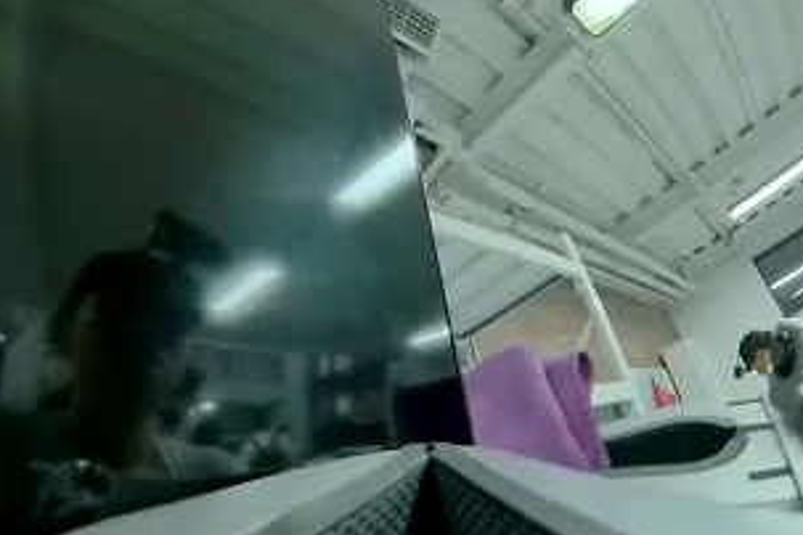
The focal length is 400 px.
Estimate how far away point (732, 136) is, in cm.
252.5
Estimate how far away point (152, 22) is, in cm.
14.8
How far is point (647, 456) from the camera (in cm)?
14.9
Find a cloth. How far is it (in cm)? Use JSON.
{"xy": [531, 401], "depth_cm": 13.7}
